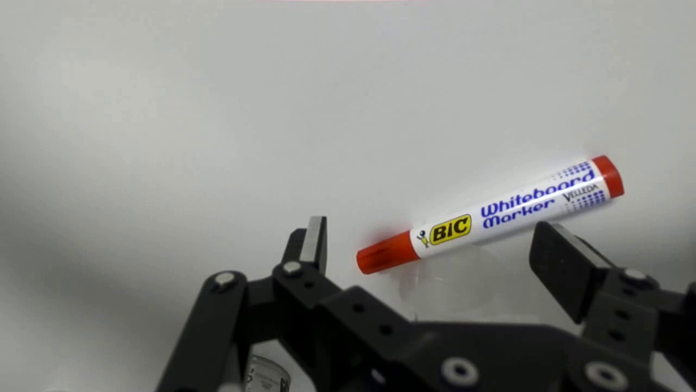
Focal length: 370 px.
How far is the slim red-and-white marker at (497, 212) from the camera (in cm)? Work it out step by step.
Actual size ≈ 13.7 cm
Endpoints: (356, 257), (619, 174)
Size in pixels = √((619 − 356)² + (257 − 174)²) = 276 px
Distance = focal length × actual size ÷ size in pixels = 370 × 13.7 ÷ 276 = 18.4 cm
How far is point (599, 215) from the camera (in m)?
0.199
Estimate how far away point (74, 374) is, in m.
0.397
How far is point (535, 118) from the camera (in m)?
0.171
